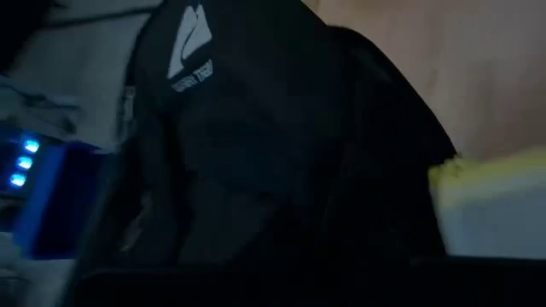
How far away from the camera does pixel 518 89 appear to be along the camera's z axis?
23.4 centimetres

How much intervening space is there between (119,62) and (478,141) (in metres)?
2.27

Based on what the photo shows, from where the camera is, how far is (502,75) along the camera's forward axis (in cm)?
24.2

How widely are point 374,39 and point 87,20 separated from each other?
9.427 ft

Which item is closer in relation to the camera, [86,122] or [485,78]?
[485,78]

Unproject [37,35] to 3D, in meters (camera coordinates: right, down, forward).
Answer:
(-2.245, -1.137, 2.577)

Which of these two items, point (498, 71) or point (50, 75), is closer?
point (498, 71)

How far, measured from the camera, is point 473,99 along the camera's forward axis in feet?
0.81

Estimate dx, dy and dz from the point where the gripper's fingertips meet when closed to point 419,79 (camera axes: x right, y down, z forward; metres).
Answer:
(0.132, -0.094, 0.162)

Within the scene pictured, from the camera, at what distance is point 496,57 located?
246mm

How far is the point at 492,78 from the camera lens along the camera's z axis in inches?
9.62

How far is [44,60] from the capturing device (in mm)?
2383

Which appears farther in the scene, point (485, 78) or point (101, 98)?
point (101, 98)

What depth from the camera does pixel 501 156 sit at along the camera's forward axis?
226mm

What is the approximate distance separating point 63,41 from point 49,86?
1.539ft

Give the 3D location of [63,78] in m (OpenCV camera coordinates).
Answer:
(-1.691, -0.623, 2.182)

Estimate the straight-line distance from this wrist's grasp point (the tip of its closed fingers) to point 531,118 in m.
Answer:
0.24

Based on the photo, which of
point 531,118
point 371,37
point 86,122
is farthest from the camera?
point 86,122

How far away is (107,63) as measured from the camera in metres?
2.03

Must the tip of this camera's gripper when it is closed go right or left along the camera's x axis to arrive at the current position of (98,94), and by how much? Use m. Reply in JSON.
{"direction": "left", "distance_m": 1.260}

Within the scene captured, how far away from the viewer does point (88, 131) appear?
184.5 cm

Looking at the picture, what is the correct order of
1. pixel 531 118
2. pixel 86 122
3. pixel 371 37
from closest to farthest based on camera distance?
1. pixel 531 118
2. pixel 371 37
3. pixel 86 122

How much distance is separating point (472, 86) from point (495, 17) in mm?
66

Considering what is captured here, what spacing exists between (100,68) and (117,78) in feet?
0.81

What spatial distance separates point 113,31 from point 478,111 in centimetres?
256.6

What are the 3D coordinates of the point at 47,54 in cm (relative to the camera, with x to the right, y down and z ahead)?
(-200.2, -89.4, 239.9)
